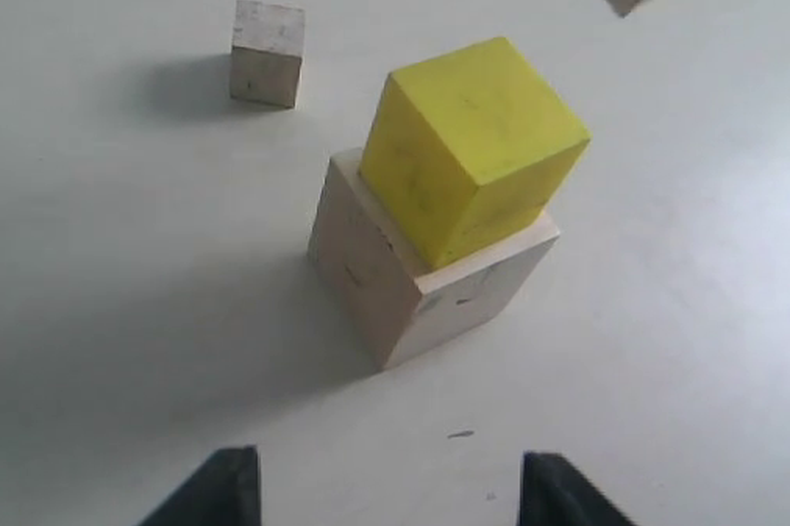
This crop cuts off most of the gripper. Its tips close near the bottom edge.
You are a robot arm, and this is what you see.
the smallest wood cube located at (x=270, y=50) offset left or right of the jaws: 0.067 metres left
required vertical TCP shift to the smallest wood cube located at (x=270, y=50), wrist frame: 0.053 metres up
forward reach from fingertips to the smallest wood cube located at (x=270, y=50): 0.343 metres
